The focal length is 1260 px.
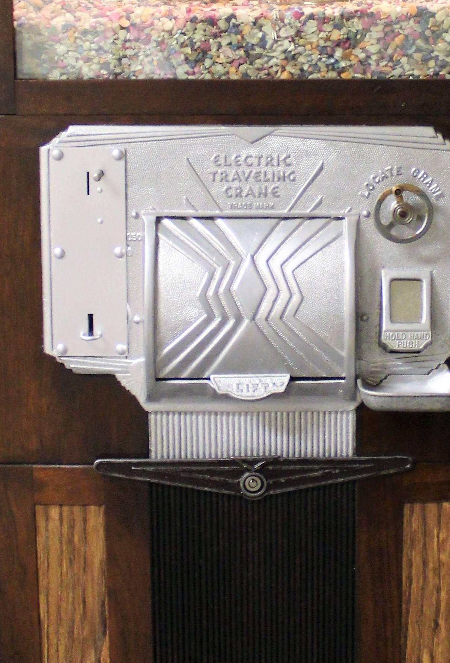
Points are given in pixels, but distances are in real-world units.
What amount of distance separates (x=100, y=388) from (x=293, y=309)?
28 centimetres

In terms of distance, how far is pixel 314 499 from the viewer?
1.68m

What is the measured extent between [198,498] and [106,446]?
139mm

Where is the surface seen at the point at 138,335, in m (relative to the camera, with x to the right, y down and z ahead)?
(-0.11, 0.00, 1.60)

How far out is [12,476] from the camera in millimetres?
1688

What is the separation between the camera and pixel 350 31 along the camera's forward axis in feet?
5.16

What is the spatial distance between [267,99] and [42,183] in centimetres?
30

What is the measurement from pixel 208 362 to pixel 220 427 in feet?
0.35

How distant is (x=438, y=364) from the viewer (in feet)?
5.28

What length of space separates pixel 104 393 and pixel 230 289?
9.1 inches

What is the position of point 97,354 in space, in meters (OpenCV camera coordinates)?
(-0.16, 0.03, 1.63)

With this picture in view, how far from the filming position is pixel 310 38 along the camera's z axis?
1.57 meters

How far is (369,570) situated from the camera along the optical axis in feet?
5.60

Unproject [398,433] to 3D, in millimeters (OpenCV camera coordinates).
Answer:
(227, 132, 1666)

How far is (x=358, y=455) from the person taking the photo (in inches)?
65.7

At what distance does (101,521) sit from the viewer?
1695mm

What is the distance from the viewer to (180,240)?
5.15ft

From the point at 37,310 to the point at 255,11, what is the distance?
48cm
